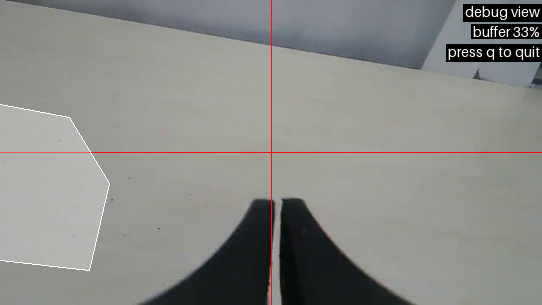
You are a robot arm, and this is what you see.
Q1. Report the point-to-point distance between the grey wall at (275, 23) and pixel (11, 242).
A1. 540 mm.

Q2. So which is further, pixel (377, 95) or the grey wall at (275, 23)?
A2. The grey wall at (275, 23).

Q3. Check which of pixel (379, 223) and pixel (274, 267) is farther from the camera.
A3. Pixel (379, 223).

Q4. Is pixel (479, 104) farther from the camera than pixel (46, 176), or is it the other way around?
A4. Pixel (479, 104).

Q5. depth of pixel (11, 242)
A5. 281 mm.

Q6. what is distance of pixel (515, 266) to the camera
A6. 345 mm.

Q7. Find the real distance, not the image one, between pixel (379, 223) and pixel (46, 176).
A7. 307 mm.

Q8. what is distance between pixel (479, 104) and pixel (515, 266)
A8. 349 mm.

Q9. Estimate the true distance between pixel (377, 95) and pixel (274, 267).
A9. 517 mm.

